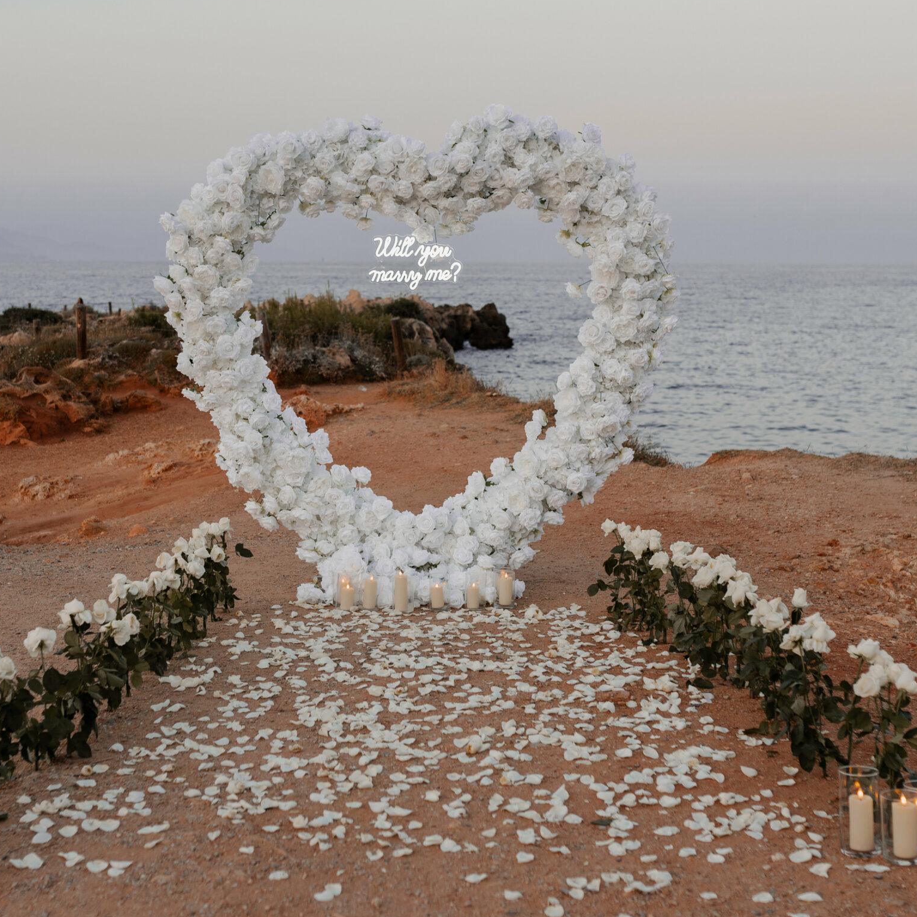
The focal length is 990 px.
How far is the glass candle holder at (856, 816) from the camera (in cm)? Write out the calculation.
Edges: (858, 766), (858, 856)
Actual size ≈ 30.7 cm
Size in pixels = 856 − 766 = 90 px
Depth = focal length × actual size / size in pixels = 990 × 30.7 / 90 = 337.7 cm
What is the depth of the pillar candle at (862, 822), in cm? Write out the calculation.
Edges: (857, 784), (858, 852)
Actual size ≈ 22.9 cm
Size in pixels = √((858 − 857)² + (852 − 784)²) = 68 px
Depth = focal length × actual size / size in pixels = 990 × 22.9 / 68 = 333.4 cm
